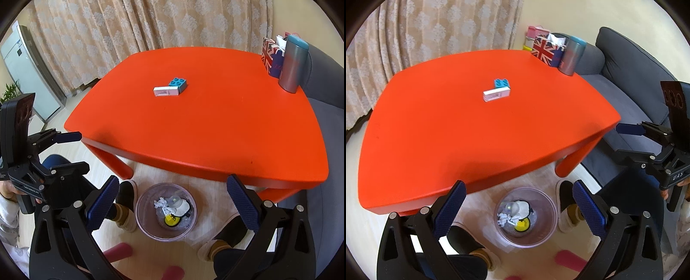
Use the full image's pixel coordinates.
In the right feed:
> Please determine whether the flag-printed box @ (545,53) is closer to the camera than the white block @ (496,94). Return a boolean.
False
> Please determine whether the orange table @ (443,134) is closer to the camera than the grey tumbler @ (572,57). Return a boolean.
True
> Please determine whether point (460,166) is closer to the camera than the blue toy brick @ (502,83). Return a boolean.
True
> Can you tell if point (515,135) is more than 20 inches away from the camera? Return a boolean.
False
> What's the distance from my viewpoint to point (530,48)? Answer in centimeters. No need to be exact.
124
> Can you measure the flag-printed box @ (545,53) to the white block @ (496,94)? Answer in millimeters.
354
